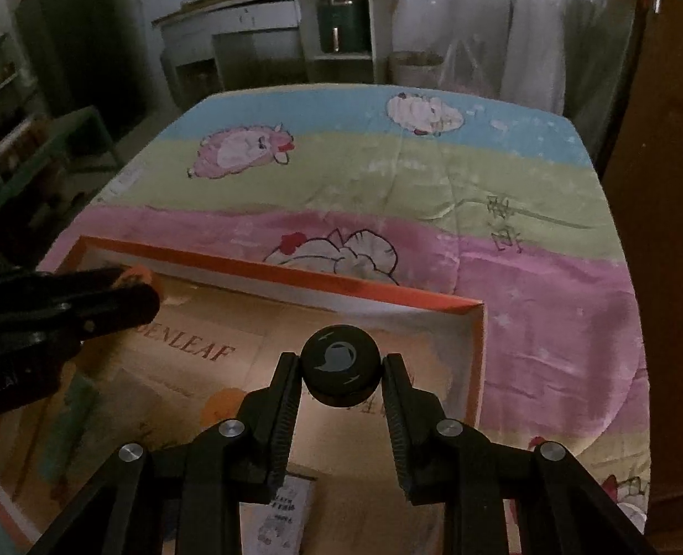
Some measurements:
nearer the camera? the surface at column 360, row 171 or the surface at column 206, row 320
Answer in a sentence.
Out of the surface at column 360, row 171 and the surface at column 206, row 320, closest to the camera is the surface at column 206, row 320.

nearer the camera? the surface at column 362, row 516 or the surface at column 118, row 144
Answer in a sentence.
Out of the surface at column 362, row 516 and the surface at column 118, row 144, closest to the camera is the surface at column 362, row 516.

nearer the camera? the surface at column 132, row 57 or the surface at column 556, row 525
Answer in a sentence.
Out of the surface at column 132, row 57 and the surface at column 556, row 525, closest to the camera is the surface at column 556, row 525.

Say the depth of the surface at column 343, row 451. Answer in a sentence.
From the viewpoint of this photo, the surface at column 343, row 451 is 14.4 cm away.

Measure the surface at column 343, row 451 to the surface at column 118, row 144, straight line. Answer in a sentence.
The straight-line distance between the surface at column 343, row 451 and the surface at column 118, row 144 is 263.6 cm.

Please compute the straight-line distance between the surface at column 362, row 516 and the surface at column 360, row 171. Answer in a sentence.
A straight line from the surface at column 362, row 516 to the surface at column 360, row 171 would be 24.7 cm long.

What's the as-the-crow-flies distance from the surface at column 132, row 57 to the surface at column 556, row 525? Answer in a sentence.
The distance of the surface at column 132, row 57 from the surface at column 556, row 525 is about 304.7 cm.

